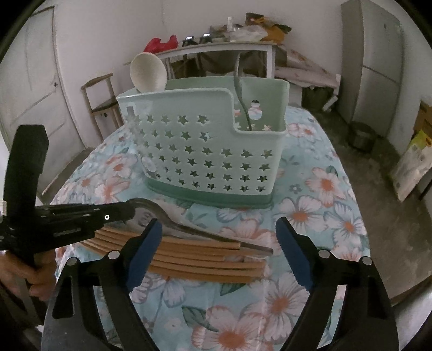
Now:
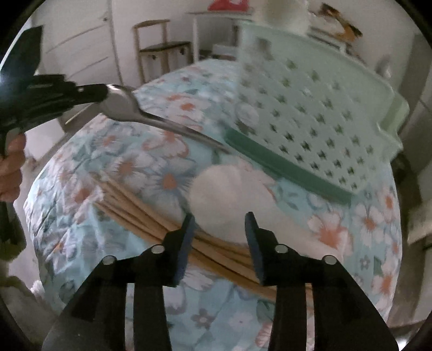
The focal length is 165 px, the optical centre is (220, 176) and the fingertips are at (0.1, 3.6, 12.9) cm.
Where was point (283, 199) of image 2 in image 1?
[192, 222]
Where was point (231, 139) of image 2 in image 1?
[148, 186]
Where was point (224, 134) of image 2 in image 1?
[146, 182]
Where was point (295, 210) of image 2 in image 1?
[204, 228]
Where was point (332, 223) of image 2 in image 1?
[246, 230]
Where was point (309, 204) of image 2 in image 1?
[218, 219]
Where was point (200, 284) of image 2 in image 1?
[138, 298]
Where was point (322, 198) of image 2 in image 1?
[235, 209]
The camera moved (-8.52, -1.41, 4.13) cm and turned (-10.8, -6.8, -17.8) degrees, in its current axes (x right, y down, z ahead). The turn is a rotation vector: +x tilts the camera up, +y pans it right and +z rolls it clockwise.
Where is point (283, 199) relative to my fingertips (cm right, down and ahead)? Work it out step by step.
In image 1: (192, 222)
Lens distortion: too large to triangulate
Depth by eye ~ 16.0 cm
Right of the camera ~ 6.5 cm
Down from the camera ~ 2.4 cm
Offset = (right, down, depth) - fingertips = (6.5, 2.4, 16.0) - (0.1, 3.6, 12.9) = (6.4, -1.2, 3.1) cm
Between the fingers? no
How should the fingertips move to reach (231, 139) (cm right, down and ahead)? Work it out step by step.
In image 1: (148, 186)
Lens distortion: too large to triangulate
Depth by eye ~ 19.1 cm
Right of the camera = (x - centre x) * depth / focal length = (231 - 220) * 19.1 / 165 = 1.3 cm
Down from the camera = (y - centre y) * depth / focal length = (139 - 176) * 19.1 / 165 = -4.3 cm
Offset = (right, down, depth) - fingertips = (1.3, -4.3, 19.1) - (0.1, 3.6, 12.9) = (1.2, -7.9, 6.2) cm
Between the fingers? no
